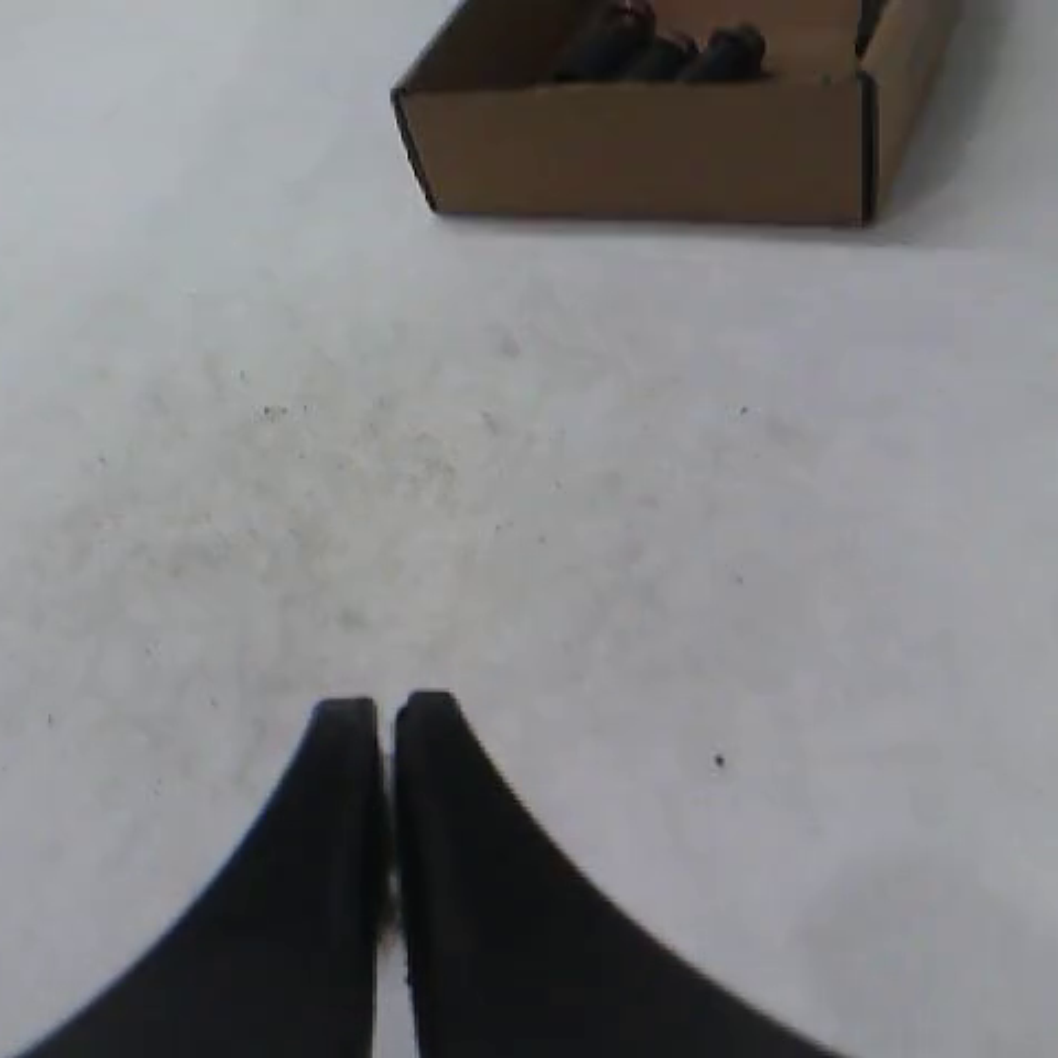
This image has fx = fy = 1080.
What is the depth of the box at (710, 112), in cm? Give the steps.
True size ~ 15.7 cm
Edges: (395, 112), (918, 112)
Apparent size = 918 - 395 = 523 px
Depth = focal length * true size / apparent size = 1080 * 15.7 / 523 = 32.4 cm
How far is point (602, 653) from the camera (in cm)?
24.6
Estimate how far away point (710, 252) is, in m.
0.323
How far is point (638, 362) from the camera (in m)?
0.303
